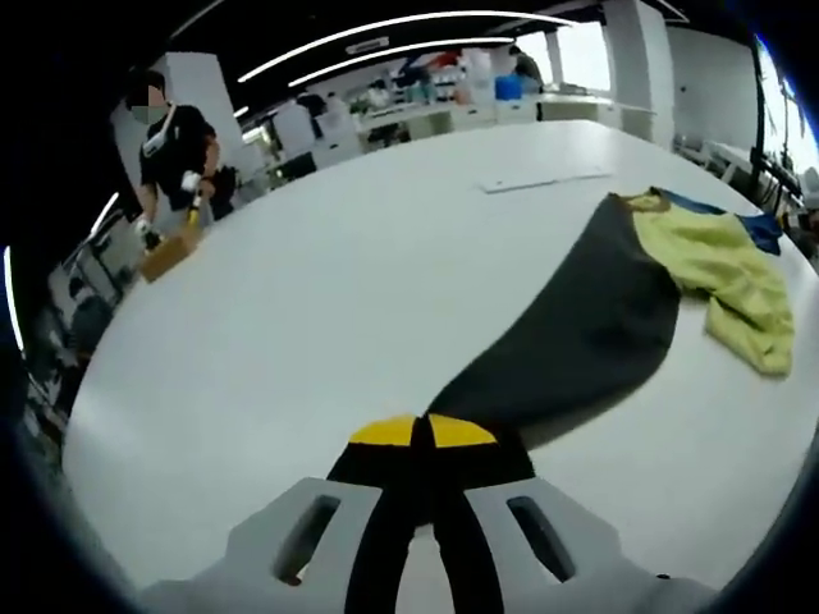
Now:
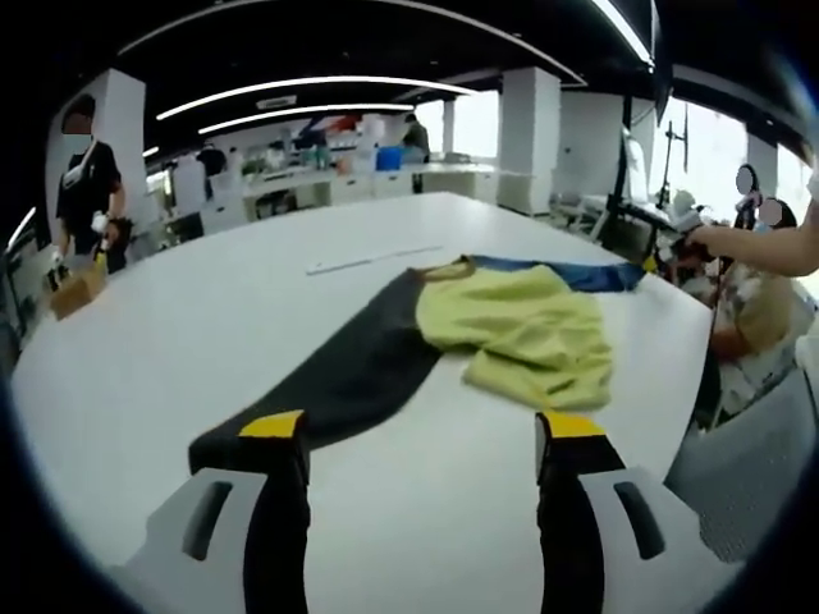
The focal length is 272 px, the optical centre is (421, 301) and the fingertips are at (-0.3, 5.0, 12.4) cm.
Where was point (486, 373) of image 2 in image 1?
[723, 326]
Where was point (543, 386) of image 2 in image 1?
[761, 348]
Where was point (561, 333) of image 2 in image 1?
[761, 291]
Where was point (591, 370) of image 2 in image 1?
[783, 336]
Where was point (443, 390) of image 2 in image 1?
[689, 339]
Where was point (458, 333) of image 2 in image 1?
[695, 275]
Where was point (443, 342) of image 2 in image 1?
[685, 283]
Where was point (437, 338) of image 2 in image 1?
[680, 278]
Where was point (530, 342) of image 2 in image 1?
[746, 296]
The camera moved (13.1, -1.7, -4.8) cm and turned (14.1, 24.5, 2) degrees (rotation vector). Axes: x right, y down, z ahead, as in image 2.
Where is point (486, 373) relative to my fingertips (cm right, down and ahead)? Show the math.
Same point in image 1: (723, 326)
Lens distortion: too large to triangulate
Estimated depth ≈ 26.3 cm
Right of the camera ≈ 6.6 cm
Down from the camera ≈ 7.3 cm
Offset = (right, down, depth) - fingertips = (6.6, 7.3, 26.3) - (-0.3, 5.0, 12.4) = (6.9, 2.3, 13.9) cm
Between the fingers? no
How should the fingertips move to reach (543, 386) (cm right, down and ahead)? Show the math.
Same point in image 1: (761, 348)
Lens distortion: too large to triangulate
Estimated depth ≈ 24.0 cm
Right of the camera ≈ 12.0 cm
Down from the camera ≈ 8.5 cm
Offset = (right, down, depth) - fingertips = (12.0, 8.5, 24.0) - (-0.3, 5.0, 12.4) = (12.3, 3.5, 11.6) cm
Between the fingers? no
